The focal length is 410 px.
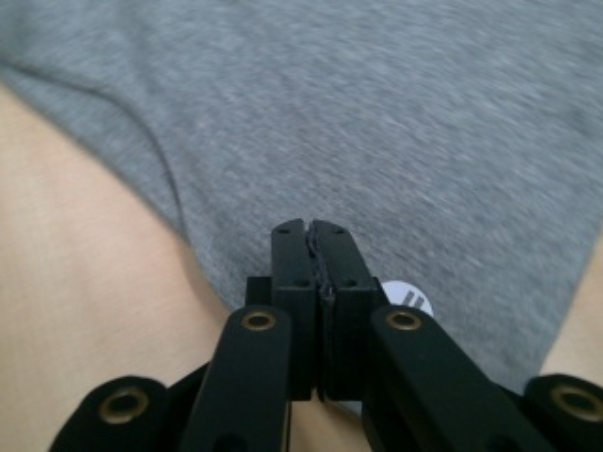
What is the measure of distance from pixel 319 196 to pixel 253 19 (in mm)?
106

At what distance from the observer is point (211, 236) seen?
0.523 feet

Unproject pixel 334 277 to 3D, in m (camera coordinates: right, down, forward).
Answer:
(0.006, 0.010, 0.081)

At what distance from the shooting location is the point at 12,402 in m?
0.137

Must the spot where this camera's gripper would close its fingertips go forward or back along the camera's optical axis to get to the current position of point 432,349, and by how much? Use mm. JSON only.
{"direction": "back", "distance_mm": 48}

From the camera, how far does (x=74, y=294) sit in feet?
0.496

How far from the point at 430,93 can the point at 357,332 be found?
15.5cm

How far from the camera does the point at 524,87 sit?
0.206 m

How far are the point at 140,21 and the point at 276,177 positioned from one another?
0.371 ft

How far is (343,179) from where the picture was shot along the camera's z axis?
175 mm

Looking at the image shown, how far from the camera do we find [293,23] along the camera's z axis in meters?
0.210

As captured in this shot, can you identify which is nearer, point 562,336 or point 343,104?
point 562,336

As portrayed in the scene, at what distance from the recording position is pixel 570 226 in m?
0.178

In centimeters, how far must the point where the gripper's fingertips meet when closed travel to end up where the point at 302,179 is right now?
6.7

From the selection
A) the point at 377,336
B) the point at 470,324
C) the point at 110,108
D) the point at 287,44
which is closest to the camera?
the point at 377,336

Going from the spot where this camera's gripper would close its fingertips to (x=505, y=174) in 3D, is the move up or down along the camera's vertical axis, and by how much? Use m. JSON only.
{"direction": "up", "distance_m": 0.029}

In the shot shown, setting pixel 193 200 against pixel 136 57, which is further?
pixel 136 57

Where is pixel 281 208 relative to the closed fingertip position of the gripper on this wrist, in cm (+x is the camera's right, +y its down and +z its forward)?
(-0.9, -1.4, 5.6)

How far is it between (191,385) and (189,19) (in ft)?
0.644

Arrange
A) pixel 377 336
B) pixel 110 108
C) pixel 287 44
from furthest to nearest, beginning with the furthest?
pixel 287 44 > pixel 110 108 > pixel 377 336

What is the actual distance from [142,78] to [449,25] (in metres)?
0.159

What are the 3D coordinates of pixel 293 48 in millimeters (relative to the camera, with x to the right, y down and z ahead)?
(-5, -89, 204)

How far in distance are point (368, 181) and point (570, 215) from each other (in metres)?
0.086

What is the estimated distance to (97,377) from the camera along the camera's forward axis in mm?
142

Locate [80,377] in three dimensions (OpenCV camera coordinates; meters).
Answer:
(-0.080, 0.055, 0.141)

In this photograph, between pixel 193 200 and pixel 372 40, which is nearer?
pixel 193 200

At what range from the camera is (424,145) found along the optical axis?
0.609ft
